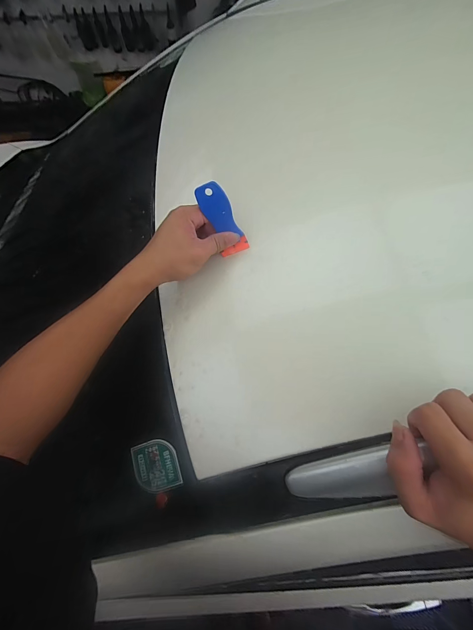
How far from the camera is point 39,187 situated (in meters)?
1.09

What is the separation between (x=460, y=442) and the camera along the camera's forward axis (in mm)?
193

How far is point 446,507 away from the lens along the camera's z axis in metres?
0.20

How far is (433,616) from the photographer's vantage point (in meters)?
1.33

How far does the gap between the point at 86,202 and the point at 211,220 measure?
1.21 meters

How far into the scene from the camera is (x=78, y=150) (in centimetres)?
118.8

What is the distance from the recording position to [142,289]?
0.32m

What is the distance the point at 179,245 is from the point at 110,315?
0.11 metres

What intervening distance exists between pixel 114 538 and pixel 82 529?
46mm

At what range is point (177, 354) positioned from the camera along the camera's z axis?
36.1 cm

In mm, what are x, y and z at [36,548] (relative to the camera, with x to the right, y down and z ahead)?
(-223, 261, 305)

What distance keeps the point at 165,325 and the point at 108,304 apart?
93mm

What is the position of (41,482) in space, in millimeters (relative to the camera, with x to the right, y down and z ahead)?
(-224, 192, 313)

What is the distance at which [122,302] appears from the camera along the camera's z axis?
31.3cm

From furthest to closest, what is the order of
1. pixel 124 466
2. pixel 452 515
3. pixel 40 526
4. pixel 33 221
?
pixel 33 221 > pixel 124 466 > pixel 40 526 > pixel 452 515

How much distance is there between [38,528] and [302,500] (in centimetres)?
29.6

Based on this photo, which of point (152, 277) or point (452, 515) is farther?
point (152, 277)

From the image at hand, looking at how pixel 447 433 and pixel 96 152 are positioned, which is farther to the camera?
pixel 96 152

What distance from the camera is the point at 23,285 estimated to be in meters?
1.08

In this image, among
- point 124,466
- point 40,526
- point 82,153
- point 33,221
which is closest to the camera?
point 40,526

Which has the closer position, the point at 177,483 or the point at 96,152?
the point at 177,483

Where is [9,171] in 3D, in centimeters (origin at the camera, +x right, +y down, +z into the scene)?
(-100.3, -63.6, 120.6)

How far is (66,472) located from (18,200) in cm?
112.9
